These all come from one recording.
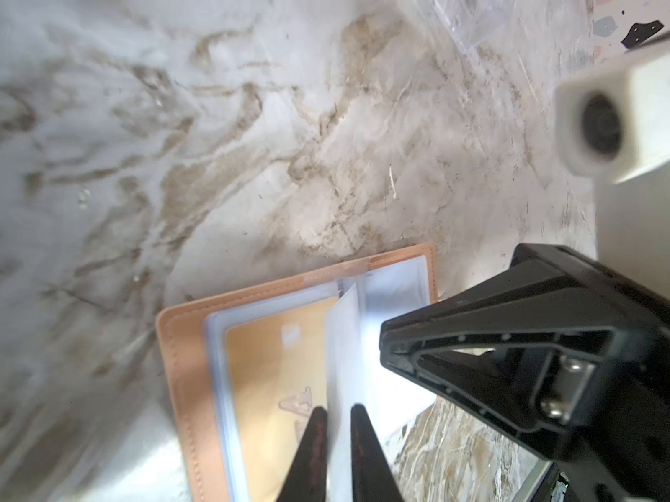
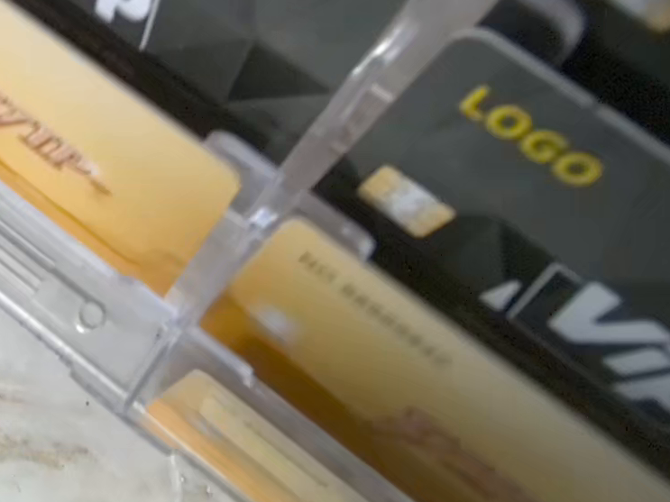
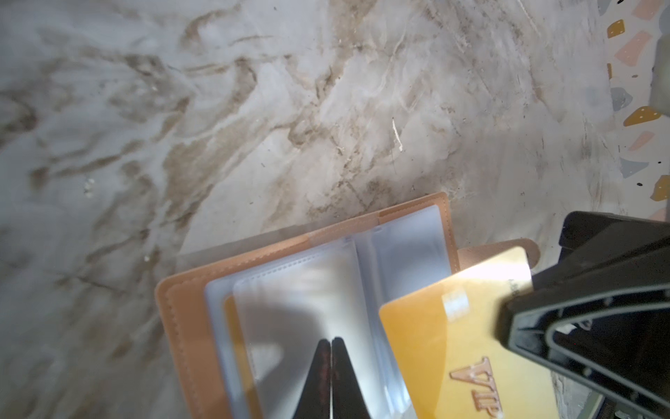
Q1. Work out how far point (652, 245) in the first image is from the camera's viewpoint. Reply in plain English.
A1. Relative to the camera, point (652, 245) in the first image sits at a depth of 10.1 centimetres.

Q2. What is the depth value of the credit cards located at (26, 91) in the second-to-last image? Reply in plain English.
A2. Judging by eye, the credit cards located at (26, 91) in the second-to-last image is 9.1 centimetres from the camera.

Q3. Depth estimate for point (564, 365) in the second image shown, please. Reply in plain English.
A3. The range from the camera to point (564, 365) in the second image shown is 10.6 centimetres.

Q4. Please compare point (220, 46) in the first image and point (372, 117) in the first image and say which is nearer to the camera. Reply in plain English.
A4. Between point (220, 46) in the first image and point (372, 117) in the first image, the one that comes first in depth is point (220, 46) in the first image.

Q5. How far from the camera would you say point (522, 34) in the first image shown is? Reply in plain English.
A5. Point (522, 34) in the first image shown lies at roughly 28.9 centimetres from the camera.

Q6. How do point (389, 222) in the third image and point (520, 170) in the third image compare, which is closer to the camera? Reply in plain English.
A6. Measured from the camera, the closer of point (389, 222) in the third image and point (520, 170) in the third image is point (389, 222) in the third image.

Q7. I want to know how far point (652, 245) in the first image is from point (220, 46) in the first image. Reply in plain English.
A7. In the real scene, point (652, 245) in the first image and point (220, 46) in the first image are separated by 17.8 centimetres, point to point.

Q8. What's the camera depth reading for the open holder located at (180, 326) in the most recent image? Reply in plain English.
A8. Seen from the camera, the open holder located at (180, 326) in the most recent image lies at a depth of 8.3 centimetres.

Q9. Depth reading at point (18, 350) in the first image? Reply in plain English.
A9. Point (18, 350) in the first image lies at roughly 8.3 centimetres from the camera.

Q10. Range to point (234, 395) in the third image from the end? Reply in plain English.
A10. The picture puts point (234, 395) in the third image from the end at a depth of 11.6 centimetres.

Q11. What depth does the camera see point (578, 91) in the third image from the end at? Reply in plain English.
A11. From where the picture was taken, point (578, 91) in the third image from the end is about 9.2 centimetres away.

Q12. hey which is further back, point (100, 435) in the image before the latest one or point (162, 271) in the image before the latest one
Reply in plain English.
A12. Of point (100, 435) in the image before the latest one and point (162, 271) in the image before the latest one, the one with the larger depth is point (100, 435) in the image before the latest one.

